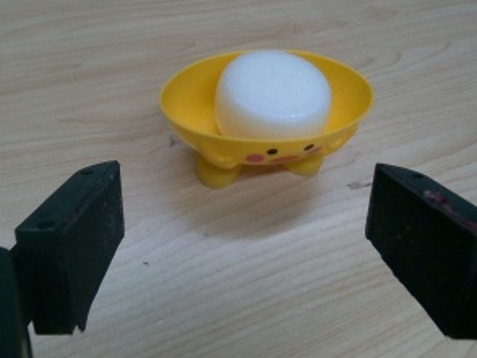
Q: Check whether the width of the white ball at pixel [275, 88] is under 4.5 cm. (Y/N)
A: N
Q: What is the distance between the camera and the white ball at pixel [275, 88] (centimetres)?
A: 19.2
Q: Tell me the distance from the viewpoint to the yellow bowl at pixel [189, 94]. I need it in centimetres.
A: 21.3
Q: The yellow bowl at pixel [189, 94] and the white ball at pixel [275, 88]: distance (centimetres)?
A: 5.3
